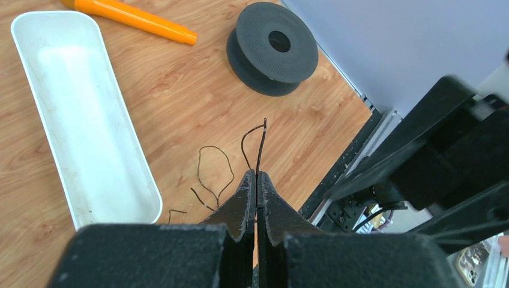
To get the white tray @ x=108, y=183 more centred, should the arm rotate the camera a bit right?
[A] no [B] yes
[A] no

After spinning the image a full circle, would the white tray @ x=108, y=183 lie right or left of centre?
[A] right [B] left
[B] left

